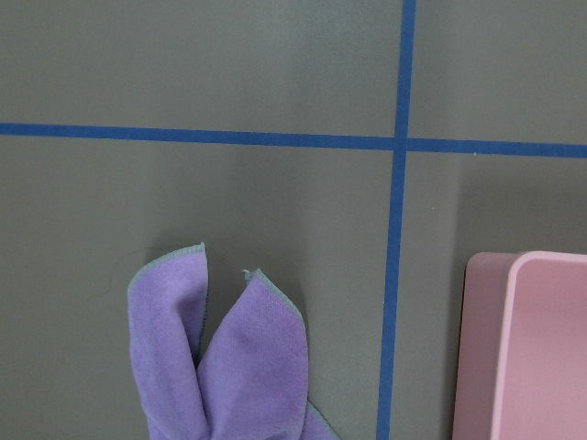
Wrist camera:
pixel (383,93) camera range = 33 cm
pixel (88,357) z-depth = 35 cm
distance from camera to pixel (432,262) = 33 cm
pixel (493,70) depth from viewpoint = 32 cm
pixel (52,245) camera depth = 36 cm
